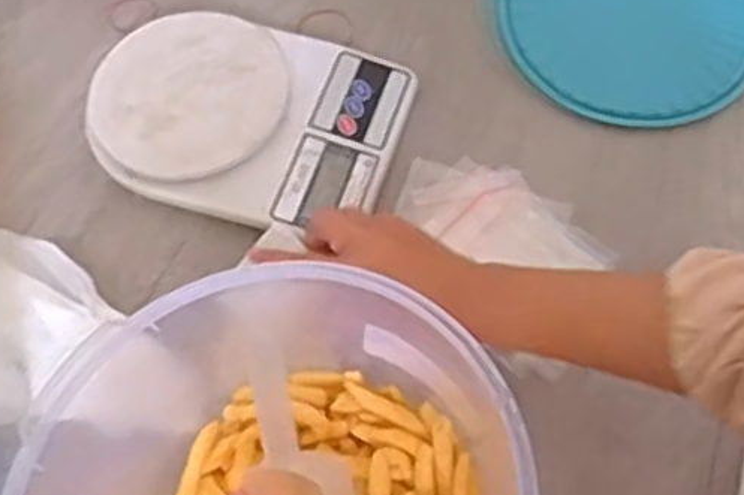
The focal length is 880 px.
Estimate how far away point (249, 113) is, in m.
0.610
